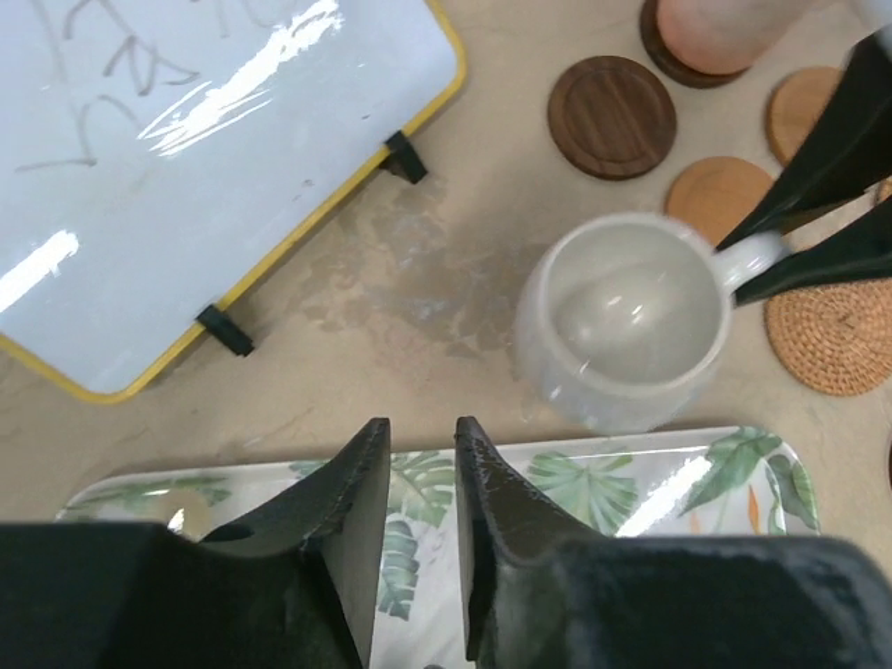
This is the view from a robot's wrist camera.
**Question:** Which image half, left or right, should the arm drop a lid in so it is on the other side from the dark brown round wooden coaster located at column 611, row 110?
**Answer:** left

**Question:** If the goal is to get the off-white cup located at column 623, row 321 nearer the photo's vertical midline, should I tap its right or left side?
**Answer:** right

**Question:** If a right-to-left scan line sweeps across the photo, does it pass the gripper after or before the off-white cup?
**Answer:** after

